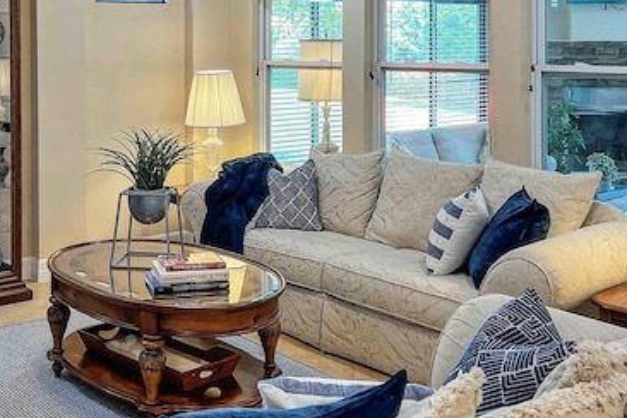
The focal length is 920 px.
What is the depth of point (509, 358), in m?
2.10
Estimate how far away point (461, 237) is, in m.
3.98
